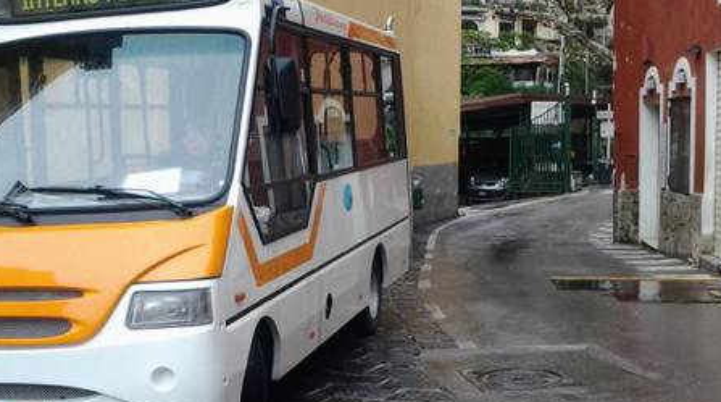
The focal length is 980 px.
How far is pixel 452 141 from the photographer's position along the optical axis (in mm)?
24289

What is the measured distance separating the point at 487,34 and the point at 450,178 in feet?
175

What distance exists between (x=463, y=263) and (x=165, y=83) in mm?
9873

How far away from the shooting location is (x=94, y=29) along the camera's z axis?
5.49 meters

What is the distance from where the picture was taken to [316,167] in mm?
6907

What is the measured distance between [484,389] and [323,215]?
1669mm

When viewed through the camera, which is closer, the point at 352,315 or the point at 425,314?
the point at 352,315

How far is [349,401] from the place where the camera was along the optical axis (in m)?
6.67

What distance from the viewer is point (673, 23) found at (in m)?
16.0

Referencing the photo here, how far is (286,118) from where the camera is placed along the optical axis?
5567 mm

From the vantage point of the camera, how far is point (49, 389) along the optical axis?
4.54 metres

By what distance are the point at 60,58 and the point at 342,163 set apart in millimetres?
2791

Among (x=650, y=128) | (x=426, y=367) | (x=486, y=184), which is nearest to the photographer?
(x=426, y=367)

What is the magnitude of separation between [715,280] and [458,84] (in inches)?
527

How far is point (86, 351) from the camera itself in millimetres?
4475

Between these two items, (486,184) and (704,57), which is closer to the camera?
(704,57)

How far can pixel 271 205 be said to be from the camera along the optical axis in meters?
5.74

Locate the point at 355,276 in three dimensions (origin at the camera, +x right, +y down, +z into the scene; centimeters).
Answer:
(-4, 61, 795)

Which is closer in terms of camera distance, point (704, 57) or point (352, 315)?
point (352, 315)

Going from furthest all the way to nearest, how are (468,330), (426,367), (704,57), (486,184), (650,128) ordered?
1. (486,184)
2. (650,128)
3. (704,57)
4. (468,330)
5. (426,367)

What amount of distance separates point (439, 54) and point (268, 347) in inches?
734

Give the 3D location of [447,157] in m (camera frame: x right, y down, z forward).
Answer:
(2.11, -1.06, 23.88)

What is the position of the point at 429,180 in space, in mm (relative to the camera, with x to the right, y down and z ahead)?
(1594, -486, 22669)
